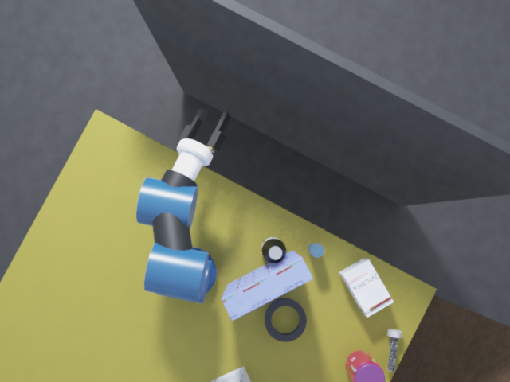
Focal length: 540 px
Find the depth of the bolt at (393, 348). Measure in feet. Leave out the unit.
4.6
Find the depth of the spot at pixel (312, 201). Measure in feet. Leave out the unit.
7.6
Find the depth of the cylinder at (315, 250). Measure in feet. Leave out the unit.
4.5
